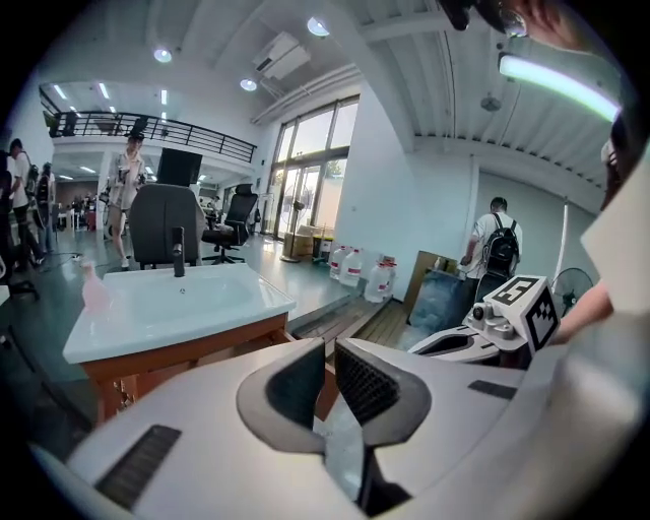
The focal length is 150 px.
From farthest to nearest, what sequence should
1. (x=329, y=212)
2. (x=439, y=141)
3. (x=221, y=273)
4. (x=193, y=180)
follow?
1. (x=329, y=212)
2. (x=439, y=141)
3. (x=193, y=180)
4. (x=221, y=273)

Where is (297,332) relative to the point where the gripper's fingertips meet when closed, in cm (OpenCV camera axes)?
(-23.7, 48.6, 104.5)

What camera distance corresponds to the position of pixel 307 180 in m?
3.92

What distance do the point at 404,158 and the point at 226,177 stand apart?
5944mm

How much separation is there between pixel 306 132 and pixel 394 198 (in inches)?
144.05

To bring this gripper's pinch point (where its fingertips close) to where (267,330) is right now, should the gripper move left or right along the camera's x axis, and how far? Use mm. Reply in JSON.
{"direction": "left", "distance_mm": 191}

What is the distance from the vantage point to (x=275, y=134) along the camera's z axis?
433.2cm

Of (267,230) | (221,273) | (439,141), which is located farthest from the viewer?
(267,230)

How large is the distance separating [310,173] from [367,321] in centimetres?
399.2

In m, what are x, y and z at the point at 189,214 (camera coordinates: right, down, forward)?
(-0.741, -0.274, 0.651)

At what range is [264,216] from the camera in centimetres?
493.5

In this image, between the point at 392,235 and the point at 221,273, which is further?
the point at 392,235

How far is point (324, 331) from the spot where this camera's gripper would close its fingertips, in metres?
1.24

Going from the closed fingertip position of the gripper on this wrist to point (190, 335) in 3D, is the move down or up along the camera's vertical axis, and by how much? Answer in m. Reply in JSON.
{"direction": "down", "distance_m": 0.098}

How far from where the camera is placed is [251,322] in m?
0.37

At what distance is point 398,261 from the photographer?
251.3 cm

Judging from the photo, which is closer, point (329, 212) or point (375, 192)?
point (375, 192)

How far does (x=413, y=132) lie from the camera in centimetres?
191.3

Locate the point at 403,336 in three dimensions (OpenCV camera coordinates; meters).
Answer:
(0.893, 0.824, 1.564)

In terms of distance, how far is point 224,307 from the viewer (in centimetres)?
38.8

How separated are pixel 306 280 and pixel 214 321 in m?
1.71

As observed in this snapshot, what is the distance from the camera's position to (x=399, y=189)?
2376 mm

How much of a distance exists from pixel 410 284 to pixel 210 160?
6665 mm

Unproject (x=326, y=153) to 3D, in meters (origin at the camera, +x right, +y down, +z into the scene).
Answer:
(0.015, -2.864, 3.446)

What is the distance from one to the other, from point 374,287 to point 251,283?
1.74 metres

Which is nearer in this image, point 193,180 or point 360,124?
point 193,180

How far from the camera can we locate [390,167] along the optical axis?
241.5cm
